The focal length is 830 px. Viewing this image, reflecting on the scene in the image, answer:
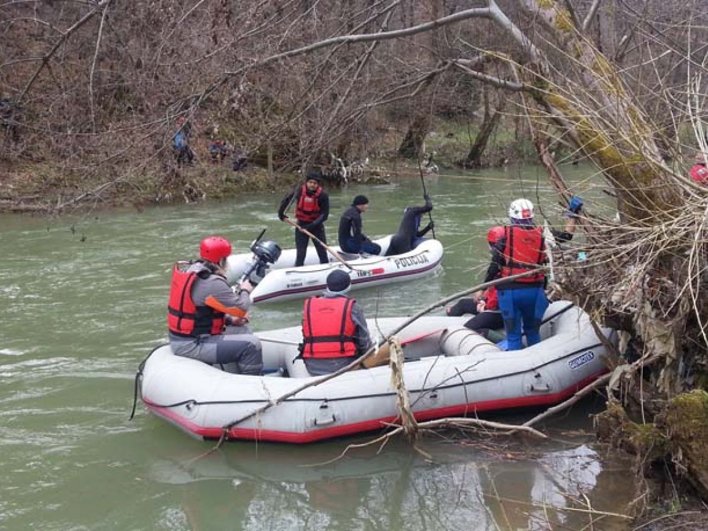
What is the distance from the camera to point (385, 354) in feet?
21.8

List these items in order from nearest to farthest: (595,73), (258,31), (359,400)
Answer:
(595,73), (359,400), (258,31)

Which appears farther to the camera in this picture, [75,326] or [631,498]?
[75,326]

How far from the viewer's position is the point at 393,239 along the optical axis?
1150 centimetres

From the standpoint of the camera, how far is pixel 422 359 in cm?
646

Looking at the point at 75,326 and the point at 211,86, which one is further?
the point at 75,326

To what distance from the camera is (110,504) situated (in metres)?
5.24

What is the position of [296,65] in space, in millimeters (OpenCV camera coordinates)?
(-631, -2213, 9217)

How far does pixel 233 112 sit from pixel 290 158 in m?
5.88

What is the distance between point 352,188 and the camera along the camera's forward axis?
68.1 feet

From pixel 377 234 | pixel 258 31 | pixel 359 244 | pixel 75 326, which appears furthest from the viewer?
pixel 377 234

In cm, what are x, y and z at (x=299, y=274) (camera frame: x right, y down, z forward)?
(-66, 11, 1020)

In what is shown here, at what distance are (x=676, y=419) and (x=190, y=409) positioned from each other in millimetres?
3241

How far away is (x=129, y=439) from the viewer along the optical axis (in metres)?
6.16

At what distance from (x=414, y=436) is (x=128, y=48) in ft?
19.2

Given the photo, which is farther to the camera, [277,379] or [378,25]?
[378,25]

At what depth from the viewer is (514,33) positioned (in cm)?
685

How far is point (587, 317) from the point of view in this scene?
6737 millimetres

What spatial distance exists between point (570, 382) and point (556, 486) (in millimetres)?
1291

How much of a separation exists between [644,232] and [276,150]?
542 centimetres

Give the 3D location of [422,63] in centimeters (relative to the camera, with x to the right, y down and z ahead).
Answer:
(81, -241, 992)

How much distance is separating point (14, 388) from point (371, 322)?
315 centimetres

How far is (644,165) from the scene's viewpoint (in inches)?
224
